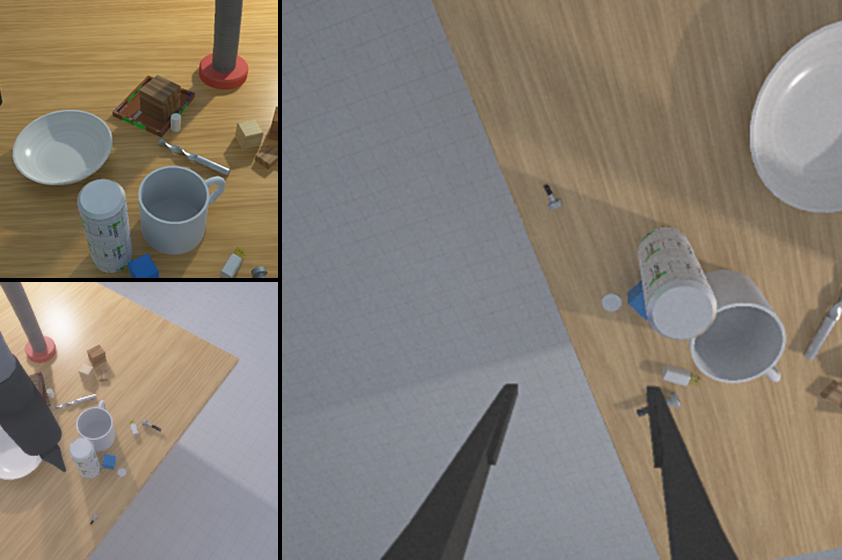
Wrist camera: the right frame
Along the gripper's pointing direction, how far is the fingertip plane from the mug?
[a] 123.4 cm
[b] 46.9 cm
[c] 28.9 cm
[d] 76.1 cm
[c] 28.9 cm
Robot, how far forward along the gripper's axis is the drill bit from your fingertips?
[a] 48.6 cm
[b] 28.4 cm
[b] 28.4 cm
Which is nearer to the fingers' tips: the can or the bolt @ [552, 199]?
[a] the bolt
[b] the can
[b] the can
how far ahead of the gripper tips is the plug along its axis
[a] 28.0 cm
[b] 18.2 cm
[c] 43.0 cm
[a] 28.0 cm
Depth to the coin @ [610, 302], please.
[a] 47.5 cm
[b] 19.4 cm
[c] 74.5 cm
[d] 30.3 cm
[a] 47.5 cm
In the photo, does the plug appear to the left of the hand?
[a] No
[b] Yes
[a] No
